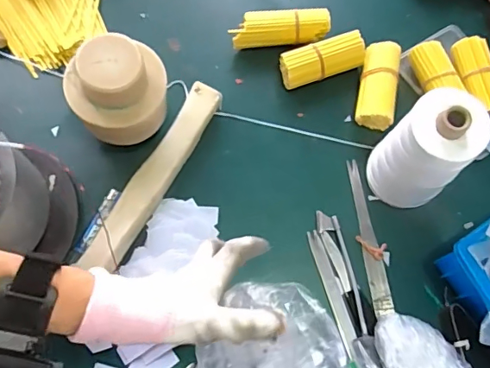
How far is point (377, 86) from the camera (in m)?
0.619
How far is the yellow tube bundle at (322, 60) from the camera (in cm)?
64.6
